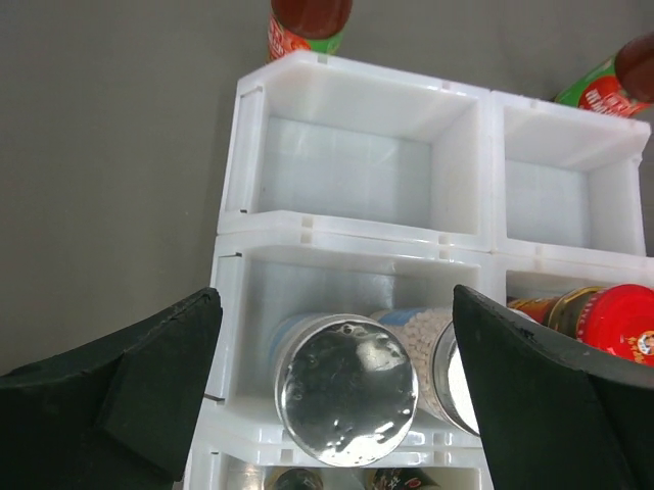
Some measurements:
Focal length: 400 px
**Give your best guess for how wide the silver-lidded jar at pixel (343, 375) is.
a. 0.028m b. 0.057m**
b

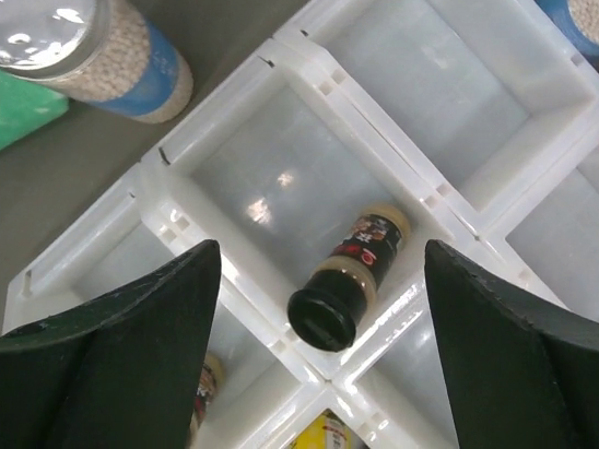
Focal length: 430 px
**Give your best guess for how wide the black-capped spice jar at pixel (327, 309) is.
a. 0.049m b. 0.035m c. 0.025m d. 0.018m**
b

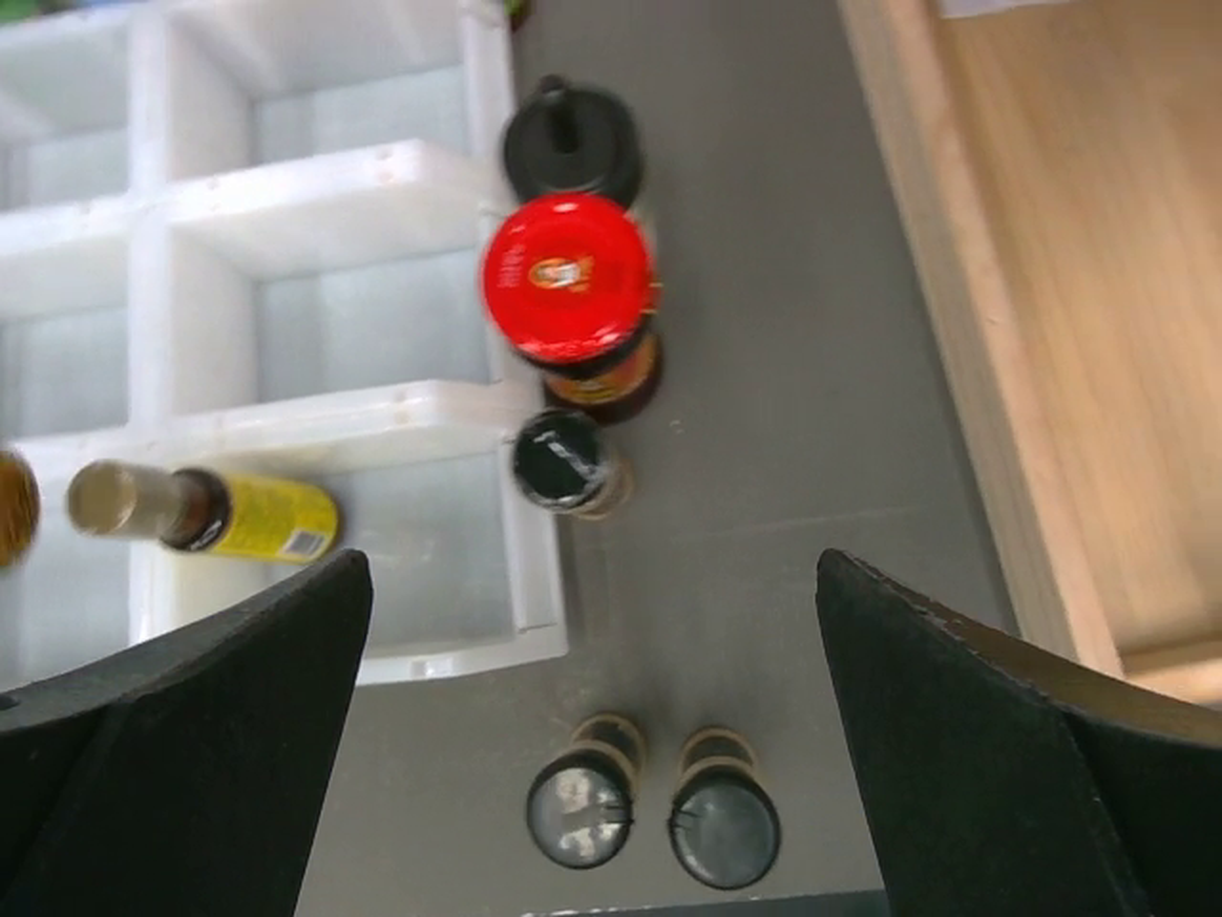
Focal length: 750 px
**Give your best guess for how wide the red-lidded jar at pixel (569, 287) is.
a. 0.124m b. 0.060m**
b

